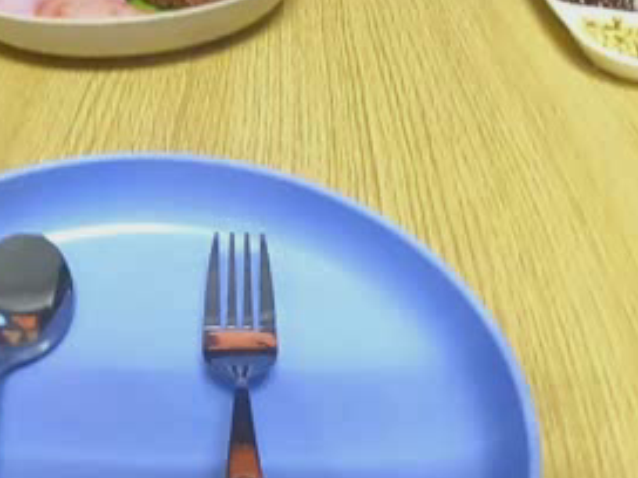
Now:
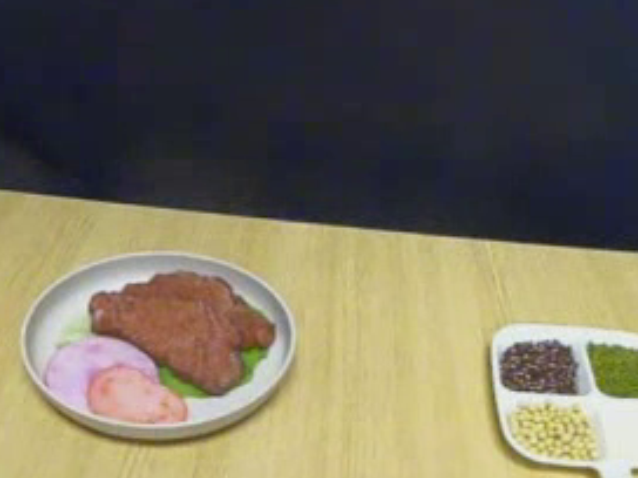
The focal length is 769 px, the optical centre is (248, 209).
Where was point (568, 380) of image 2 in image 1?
[630, 7]
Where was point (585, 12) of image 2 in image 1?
out of view
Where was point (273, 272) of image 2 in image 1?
out of view
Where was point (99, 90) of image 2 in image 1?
out of view
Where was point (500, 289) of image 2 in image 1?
out of view
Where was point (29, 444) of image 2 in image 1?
out of view
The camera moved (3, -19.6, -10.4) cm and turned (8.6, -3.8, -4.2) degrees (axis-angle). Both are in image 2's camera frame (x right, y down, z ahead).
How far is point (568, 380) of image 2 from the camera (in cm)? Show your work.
In image 1: (630, 7)
Lens distortion: too large to triangulate
Estimated depth ≈ 50.6 cm
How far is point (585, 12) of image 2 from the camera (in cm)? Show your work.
In image 1: out of view, so can't triangulate
Estimated depth ≈ 64.9 cm
